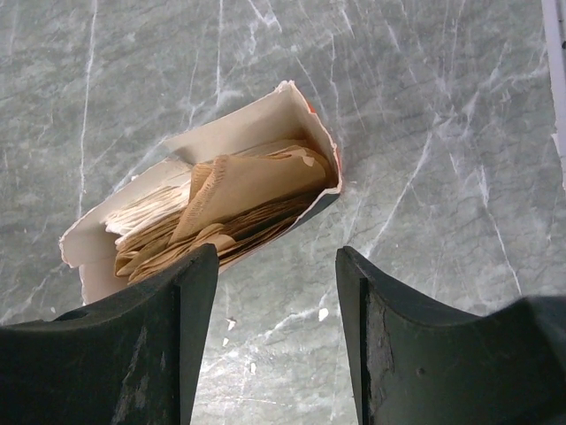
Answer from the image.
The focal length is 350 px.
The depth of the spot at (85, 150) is 0.30m.
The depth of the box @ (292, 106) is 0.16m.
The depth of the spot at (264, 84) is 0.28m.
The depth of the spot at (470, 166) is 0.27m.
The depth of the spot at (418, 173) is 0.27m.
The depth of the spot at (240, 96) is 0.29m.
